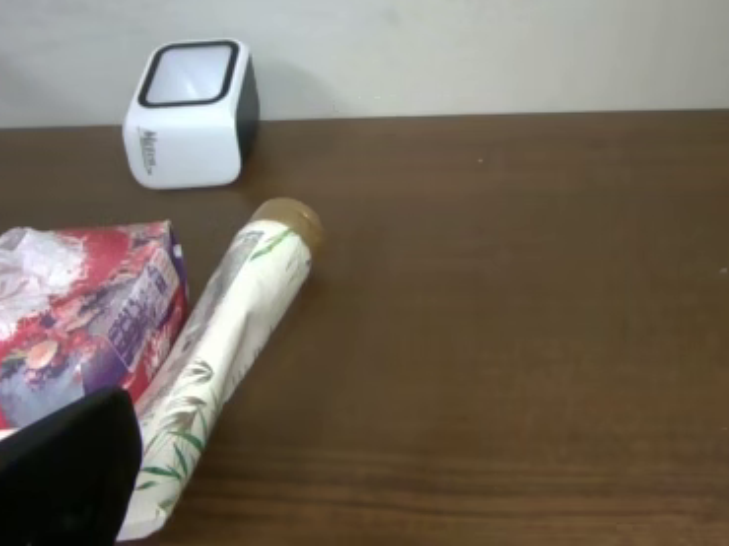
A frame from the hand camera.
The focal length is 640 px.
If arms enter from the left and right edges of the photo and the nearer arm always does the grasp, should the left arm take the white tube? Yes.
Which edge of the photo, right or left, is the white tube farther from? Right.
